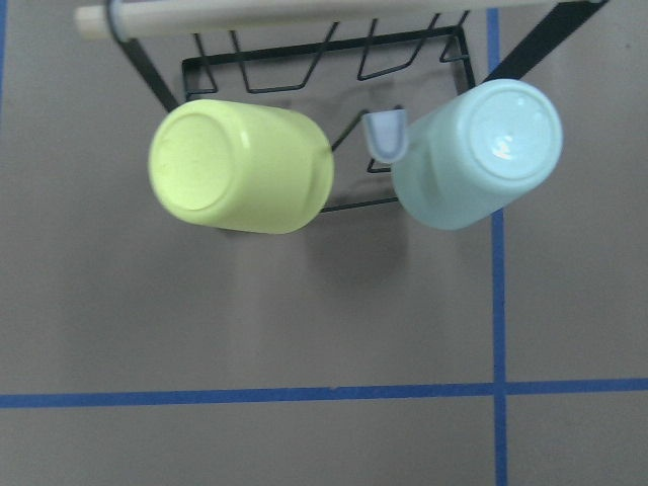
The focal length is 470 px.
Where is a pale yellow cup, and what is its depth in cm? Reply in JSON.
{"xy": [235, 166], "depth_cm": 21.0}
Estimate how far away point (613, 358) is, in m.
0.39
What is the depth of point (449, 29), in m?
0.39
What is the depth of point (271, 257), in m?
0.38
